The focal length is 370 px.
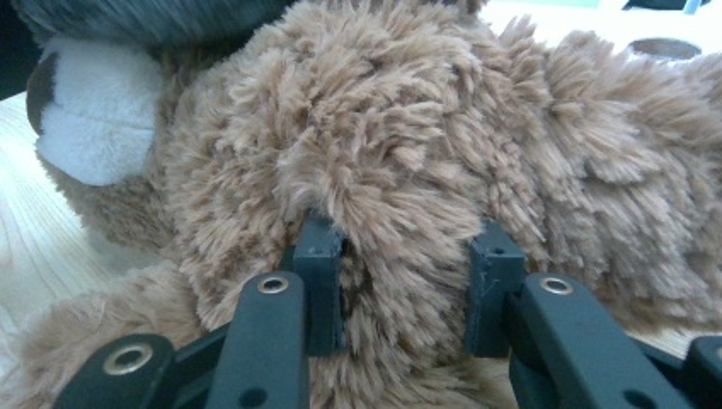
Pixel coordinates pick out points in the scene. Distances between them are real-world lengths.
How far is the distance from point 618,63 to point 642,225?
0.135ft

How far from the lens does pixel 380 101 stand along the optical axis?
84 mm

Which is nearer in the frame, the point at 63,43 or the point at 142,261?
the point at 63,43

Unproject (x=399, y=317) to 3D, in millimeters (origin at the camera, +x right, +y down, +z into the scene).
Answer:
(8, 25, 80)

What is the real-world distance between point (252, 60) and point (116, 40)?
0.265ft

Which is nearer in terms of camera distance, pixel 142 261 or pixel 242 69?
pixel 242 69

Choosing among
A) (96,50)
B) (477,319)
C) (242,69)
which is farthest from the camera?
(96,50)

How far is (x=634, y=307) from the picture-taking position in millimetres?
95

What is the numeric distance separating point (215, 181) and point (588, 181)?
0.09 metres

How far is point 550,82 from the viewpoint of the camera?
9.1 cm

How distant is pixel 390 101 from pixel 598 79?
2.08 inches

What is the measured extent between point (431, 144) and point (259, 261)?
0.167 feet

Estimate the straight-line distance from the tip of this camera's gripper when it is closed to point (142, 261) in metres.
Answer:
0.16

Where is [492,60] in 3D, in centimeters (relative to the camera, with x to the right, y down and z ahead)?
(3.2, -3.5, 8.9)

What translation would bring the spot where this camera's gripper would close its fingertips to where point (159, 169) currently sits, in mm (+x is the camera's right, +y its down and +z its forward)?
(-86, -20, 29)

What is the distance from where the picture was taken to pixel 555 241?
0.289 feet

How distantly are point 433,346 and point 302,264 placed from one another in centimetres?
3.5

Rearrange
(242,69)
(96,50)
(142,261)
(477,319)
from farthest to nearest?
1. (142,261)
2. (96,50)
3. (242,69)
4. (477,319)

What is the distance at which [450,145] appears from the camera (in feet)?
0.28

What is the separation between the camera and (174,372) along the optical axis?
5.7 cm

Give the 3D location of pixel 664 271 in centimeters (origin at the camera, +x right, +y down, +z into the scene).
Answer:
(7.3, 1.6, 8.8)

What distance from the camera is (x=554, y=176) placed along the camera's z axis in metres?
0.09

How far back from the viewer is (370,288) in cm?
8.1

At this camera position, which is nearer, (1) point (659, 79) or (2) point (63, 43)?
(1) point (659, 79)

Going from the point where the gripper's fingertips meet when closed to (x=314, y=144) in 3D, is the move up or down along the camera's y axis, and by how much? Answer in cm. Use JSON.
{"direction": "up", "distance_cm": 2.0}

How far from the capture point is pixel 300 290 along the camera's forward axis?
0.07 m

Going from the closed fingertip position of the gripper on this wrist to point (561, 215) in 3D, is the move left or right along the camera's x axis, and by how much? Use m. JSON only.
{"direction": "right", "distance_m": 0.039}
